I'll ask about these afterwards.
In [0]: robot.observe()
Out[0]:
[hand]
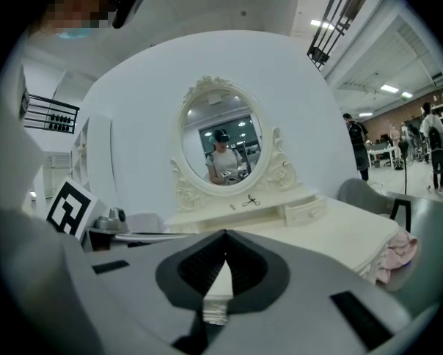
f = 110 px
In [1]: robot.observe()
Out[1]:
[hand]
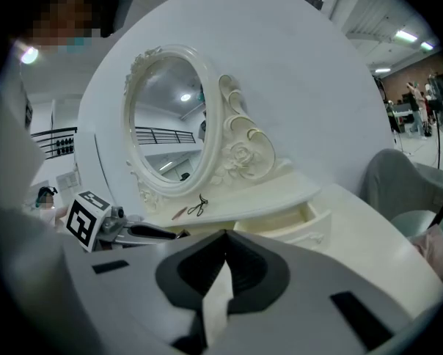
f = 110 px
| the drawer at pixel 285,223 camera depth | 20.6 centimetres |
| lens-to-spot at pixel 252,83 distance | 25.7 centimetres |
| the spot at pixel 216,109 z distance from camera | 27.3 centimetres |
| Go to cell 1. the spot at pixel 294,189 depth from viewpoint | 19.4 centimetres |
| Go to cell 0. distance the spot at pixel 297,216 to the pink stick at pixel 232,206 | 28.9 centimetres |
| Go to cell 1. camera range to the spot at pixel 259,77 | 24.3 centimetres |
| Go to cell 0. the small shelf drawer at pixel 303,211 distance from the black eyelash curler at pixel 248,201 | 23.8 centimetres |
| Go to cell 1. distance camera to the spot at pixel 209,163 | 32.6 centimetres |
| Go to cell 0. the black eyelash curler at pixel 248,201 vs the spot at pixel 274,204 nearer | the spot at pixel 274,204 |
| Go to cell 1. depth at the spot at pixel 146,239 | 14.9 centimetres |
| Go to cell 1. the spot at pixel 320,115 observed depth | 21.9 centimetres |
